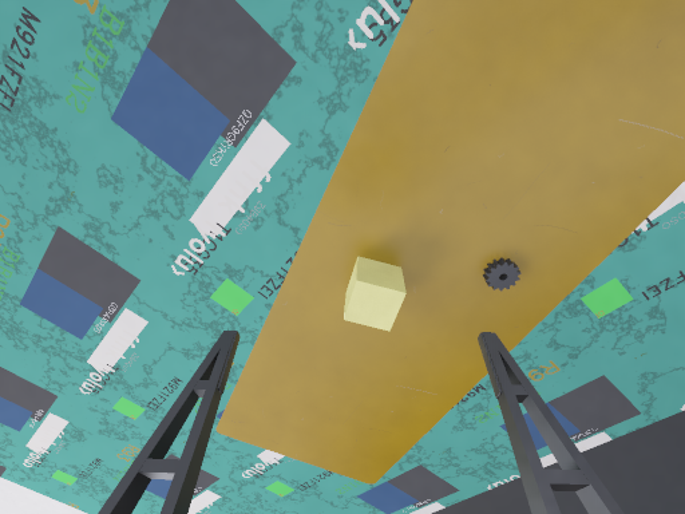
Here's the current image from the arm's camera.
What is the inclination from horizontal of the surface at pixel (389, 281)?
89°.
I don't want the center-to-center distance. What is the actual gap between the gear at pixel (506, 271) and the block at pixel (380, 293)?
6.7 cm.
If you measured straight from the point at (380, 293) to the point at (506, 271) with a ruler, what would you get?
10.5 cm.
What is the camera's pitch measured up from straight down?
28°.
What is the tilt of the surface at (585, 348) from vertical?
90°.
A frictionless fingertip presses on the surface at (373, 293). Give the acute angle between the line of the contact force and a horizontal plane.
89°.
